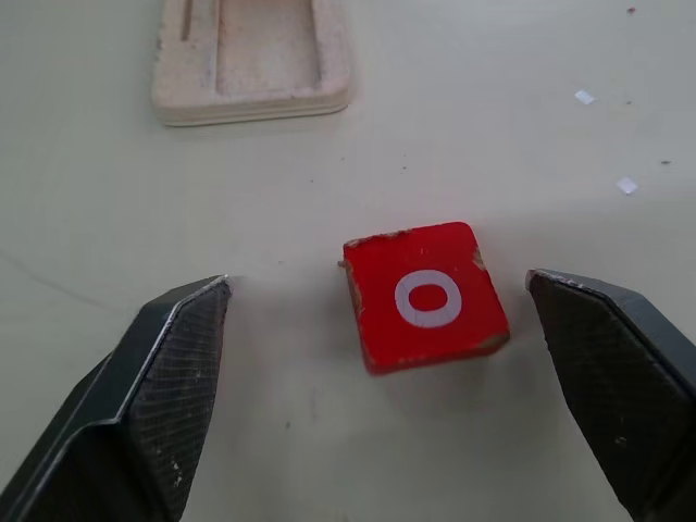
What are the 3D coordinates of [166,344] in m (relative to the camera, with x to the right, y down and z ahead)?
(-0.027, 0.013, 0.067)

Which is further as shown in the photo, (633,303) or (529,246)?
(529,246)

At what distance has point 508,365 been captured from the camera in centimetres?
10.0

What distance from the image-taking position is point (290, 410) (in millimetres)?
96

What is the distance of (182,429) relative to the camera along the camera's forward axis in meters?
0.07

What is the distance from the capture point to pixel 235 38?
0.14 m

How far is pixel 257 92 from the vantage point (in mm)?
125

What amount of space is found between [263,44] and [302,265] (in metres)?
0.08

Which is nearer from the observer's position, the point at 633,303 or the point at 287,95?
the point at 633,303

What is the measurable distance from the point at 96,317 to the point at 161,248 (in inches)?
0.90

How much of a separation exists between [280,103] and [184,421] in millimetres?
91

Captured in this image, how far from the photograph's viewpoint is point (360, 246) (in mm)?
103

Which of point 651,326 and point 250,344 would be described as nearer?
point 651,326

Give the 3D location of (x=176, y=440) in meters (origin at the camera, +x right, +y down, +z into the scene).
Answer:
(-0.027, 0.029, 0.069)

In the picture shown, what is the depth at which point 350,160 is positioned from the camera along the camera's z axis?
0.411ft

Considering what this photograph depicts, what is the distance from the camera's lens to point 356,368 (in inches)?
3.97

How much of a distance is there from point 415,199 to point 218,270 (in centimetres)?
5.7

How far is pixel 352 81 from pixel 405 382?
0.10m

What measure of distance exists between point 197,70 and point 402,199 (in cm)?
7.5

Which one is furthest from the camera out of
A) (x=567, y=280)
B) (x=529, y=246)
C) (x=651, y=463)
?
(x=529, y=246)

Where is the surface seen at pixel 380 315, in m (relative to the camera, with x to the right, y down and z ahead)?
(0.008, 0.012, 0.095)

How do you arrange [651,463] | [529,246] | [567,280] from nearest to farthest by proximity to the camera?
[651,463]
[567,280]
[529,246]

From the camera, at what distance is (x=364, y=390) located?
99 millimetres
